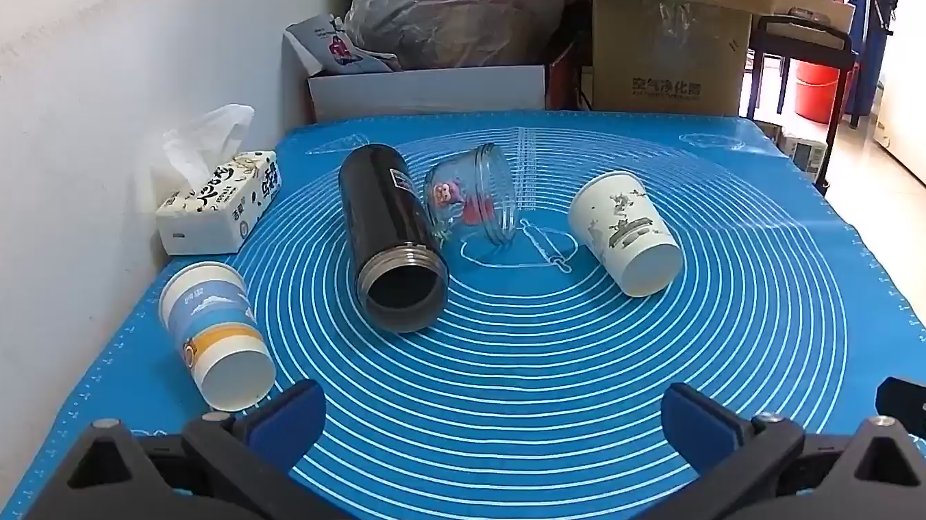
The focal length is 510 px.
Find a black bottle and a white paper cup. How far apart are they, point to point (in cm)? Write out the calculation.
Black bottle: at (401, 278), depth ≈ 33.2 cm
White paper cup: at (614, 217), depth ≈ 35.5 cm
Difference in the image plane ≈ 15.3 cm
Depth difference = 35.5 − 33.2 = 2.3 cm
Straight-line distance = √(difference in the image plane² + depth difference²) = √(15.3² + 2.3²) = 15.5 cm
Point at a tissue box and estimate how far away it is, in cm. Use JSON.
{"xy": [211, 220], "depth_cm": 41.2}
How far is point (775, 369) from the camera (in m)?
0.293
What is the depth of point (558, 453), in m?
0.261
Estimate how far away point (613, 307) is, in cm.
35.5
